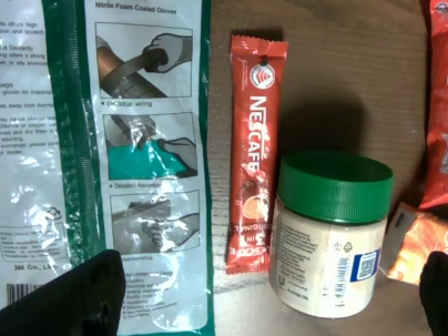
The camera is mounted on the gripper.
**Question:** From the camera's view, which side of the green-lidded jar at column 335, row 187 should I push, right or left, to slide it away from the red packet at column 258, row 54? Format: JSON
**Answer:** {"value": "left"}

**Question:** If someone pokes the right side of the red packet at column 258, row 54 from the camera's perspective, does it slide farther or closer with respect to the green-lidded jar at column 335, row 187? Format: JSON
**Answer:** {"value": "farther"}

